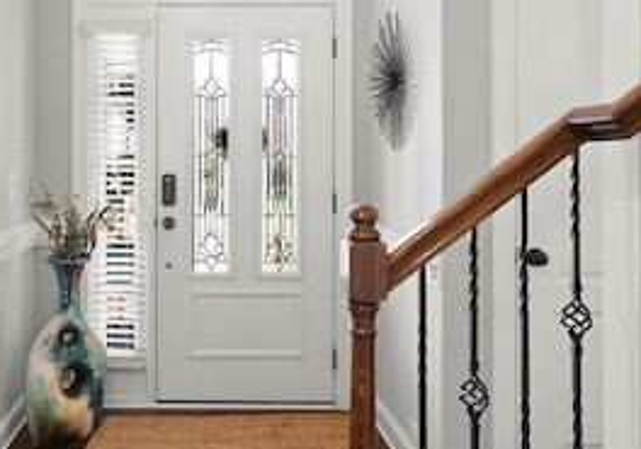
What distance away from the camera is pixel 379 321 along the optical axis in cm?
397

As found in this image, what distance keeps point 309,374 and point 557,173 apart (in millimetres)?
1838

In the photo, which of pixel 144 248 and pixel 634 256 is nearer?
pixel 634 256

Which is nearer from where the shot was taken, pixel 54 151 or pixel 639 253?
pixel 639 253

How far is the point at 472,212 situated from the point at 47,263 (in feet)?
9.20

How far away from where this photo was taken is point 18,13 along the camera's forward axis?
352 centimetres

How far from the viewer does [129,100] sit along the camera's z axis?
402cm

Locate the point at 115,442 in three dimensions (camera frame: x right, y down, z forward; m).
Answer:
(-0.93, 0.97, 3.58)

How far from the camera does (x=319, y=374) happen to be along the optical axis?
4.22m

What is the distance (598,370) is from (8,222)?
2.48 m

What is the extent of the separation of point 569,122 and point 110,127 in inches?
114

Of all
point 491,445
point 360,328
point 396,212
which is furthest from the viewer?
point 396,212

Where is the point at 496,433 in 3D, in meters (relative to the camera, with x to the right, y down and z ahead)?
(0.60, 0.73, 3.02)

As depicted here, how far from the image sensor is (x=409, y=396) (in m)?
3.49

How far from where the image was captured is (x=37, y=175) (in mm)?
3926

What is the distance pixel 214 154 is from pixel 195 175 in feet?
0.50

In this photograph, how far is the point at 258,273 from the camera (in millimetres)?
4166

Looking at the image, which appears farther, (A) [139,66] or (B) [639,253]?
(A) [139,66]

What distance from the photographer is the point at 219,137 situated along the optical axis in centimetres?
408

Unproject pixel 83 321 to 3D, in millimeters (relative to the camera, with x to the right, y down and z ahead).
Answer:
(-1106, 448, 3633)

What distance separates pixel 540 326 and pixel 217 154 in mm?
1830

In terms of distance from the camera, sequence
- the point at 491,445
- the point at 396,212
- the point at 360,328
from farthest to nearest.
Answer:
the point at 396,212 > the point at 491,445 > the point at 360,328

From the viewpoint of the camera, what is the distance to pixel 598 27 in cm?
297
